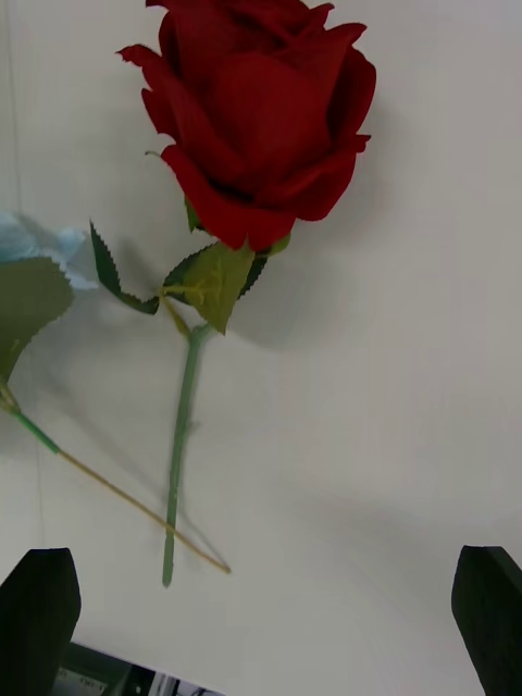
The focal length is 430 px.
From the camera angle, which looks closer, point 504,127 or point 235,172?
point 235,172

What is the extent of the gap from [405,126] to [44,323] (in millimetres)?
185

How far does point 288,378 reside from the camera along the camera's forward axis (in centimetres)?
22.3

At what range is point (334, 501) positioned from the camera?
0.246m

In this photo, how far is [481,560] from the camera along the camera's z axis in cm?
9.0

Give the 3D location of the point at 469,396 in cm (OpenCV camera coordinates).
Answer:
(10.3, 2.3, 20.5)

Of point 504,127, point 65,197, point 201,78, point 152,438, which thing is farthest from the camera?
point 152,438

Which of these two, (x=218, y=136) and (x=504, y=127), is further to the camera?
(x=504, y=127)

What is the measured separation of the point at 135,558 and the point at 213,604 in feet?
0.212

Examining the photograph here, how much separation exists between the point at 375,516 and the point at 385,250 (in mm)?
149

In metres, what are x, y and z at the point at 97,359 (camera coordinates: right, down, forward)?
(-0.091, 0.006, 0.246)

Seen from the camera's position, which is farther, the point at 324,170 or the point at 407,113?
the point at 407,113

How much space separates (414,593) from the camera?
0.257 meters

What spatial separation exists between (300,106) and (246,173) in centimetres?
2.5

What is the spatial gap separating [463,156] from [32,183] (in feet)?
0.661

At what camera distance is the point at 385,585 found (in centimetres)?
26.0

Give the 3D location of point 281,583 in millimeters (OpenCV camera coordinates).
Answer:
(17, 154, 279)

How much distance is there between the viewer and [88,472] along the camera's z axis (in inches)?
10.86

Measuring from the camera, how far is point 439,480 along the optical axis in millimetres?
225

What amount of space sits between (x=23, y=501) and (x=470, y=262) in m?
0.325

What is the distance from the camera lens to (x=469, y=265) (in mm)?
183

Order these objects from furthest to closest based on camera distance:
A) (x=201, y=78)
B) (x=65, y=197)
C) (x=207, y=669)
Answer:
(x=207, y=669) → (x=65, y=197) → (x=201, y=78)

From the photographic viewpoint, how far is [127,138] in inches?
7.71
